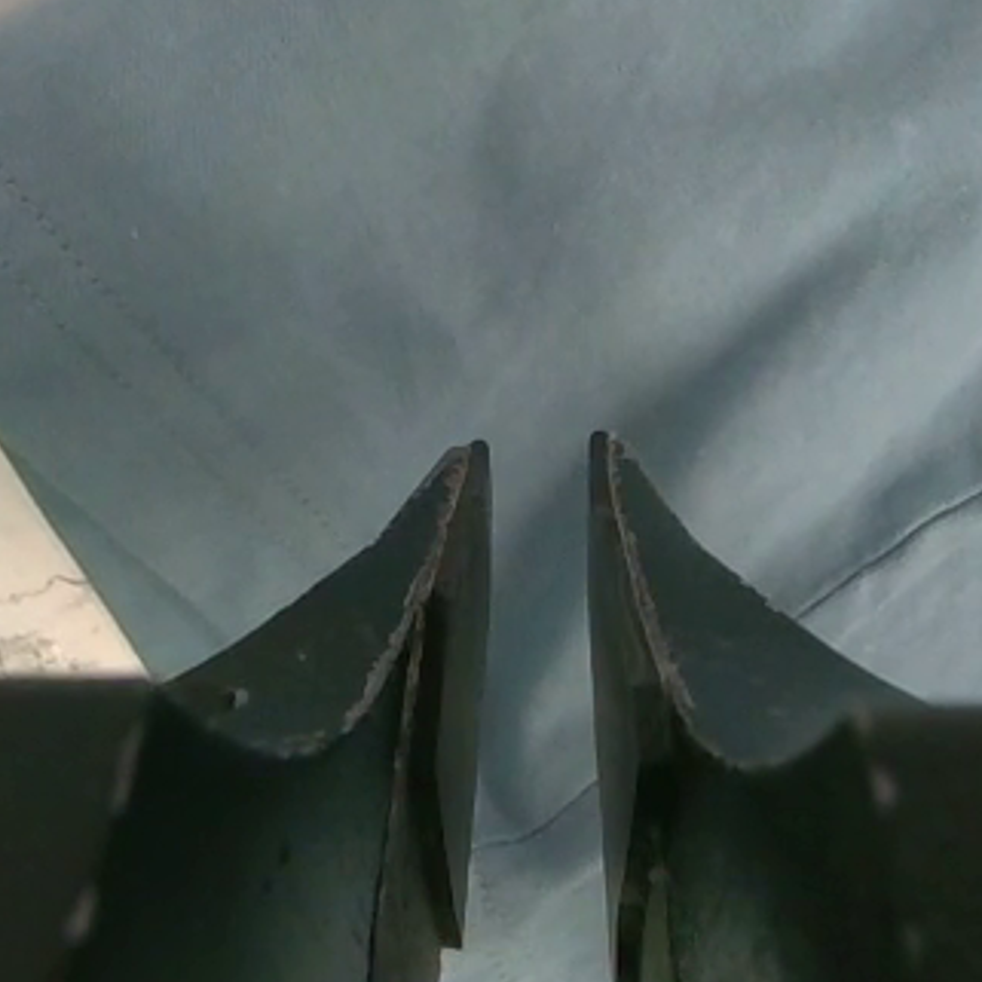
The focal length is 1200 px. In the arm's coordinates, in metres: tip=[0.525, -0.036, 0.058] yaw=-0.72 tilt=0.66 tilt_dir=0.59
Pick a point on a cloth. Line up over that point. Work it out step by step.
Cloth: at (907, 74)
Going straight down, the gripper lands at: (491, 386)
Error right in the picture ≈ 0.064 m
Error up in the picture ≈ 0.045 m
Picture right, in the arm's axes = (cos(yaw), sin(yaw)) = (cos(-0.72), sin(-0.72)) = (0.752, -0.659)
Picture up, in the arm's axes = (-sin(yaw), cos(yaw)) = (0.659, 0.752)
Move = error right × picture right + error up × picture up = 0.064 × (0.752, -0.659) + 0.045 × (0.659, 0.752) = (0.078, -0.008) m
New position = tip + move = (0.525, -0.036) + (0.078, -0.008) = (0.603, -0.044) m
Distance to move = √(0.078² + (-0.008)²) = 0.078 m
Lined up before moving (within 0.02 m)? 0.078 ≥ 0.02, so no
